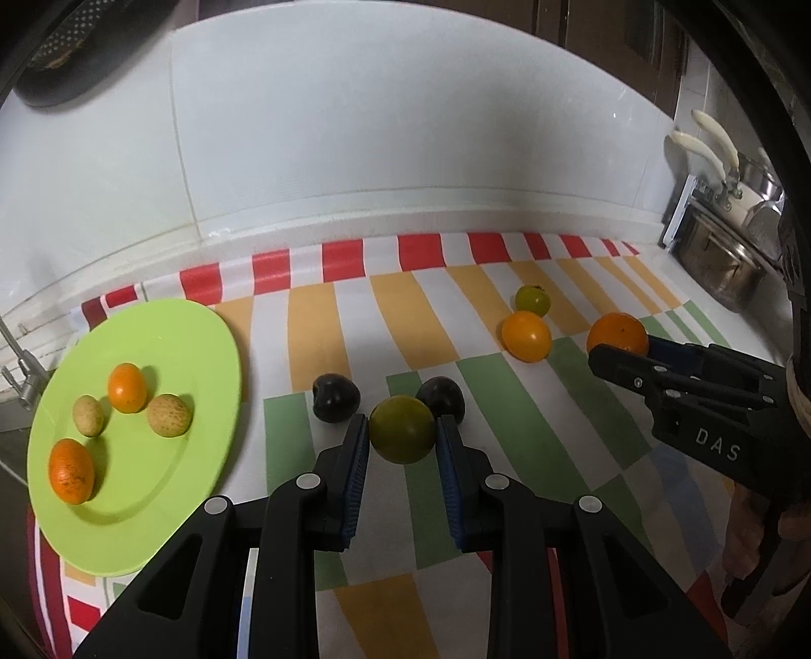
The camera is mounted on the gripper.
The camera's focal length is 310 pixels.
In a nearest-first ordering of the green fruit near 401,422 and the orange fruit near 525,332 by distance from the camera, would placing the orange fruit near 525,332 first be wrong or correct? Wrong
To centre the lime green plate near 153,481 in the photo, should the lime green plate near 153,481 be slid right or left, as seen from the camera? Right
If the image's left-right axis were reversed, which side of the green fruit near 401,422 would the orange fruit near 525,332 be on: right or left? Left
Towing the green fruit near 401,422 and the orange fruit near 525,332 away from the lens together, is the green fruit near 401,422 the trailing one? Yes
